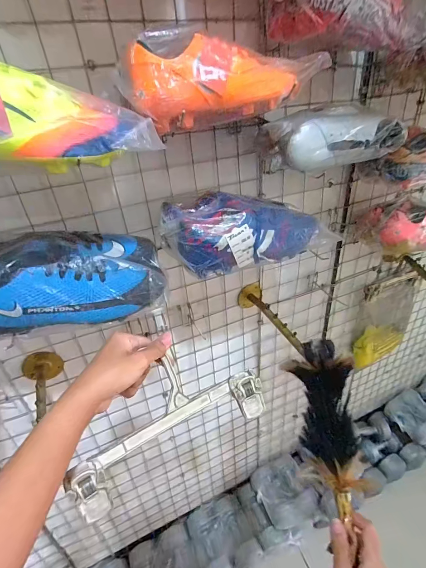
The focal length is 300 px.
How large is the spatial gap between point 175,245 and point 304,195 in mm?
370

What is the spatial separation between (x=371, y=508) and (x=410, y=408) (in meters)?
0.46

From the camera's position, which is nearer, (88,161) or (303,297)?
(88,161)

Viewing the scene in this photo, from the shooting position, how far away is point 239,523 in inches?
45.61

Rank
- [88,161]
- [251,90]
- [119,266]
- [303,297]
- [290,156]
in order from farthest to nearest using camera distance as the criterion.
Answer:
[303,297], [290,156], [119,266], [251,90], [88,161]

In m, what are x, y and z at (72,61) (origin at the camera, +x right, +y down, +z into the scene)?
(-0.202, -0.318, 0.434)

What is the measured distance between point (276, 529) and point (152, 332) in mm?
926

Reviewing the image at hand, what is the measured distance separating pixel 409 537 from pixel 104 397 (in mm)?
1524

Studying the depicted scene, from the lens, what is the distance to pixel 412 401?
1410mm

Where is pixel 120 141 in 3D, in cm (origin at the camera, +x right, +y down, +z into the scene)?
(-10.5, -16.2, 34.4)

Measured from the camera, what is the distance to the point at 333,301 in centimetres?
93.5

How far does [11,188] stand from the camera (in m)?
0.47

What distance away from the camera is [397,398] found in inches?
56.29

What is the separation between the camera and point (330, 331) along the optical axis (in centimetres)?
100.5

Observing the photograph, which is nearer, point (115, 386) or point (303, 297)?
point (115, 386)

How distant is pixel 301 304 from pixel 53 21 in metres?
0.78

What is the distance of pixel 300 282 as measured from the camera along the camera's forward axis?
0.83m

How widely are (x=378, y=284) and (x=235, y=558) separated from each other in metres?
1.04

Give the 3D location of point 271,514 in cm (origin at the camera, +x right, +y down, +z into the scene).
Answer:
(21.3, 84.0, 110.1)

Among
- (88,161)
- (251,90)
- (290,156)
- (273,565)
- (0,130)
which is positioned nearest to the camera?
(0,130)

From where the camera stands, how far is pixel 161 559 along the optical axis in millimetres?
1053

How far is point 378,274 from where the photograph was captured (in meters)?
0.98

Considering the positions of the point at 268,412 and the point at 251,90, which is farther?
the point at 268,412
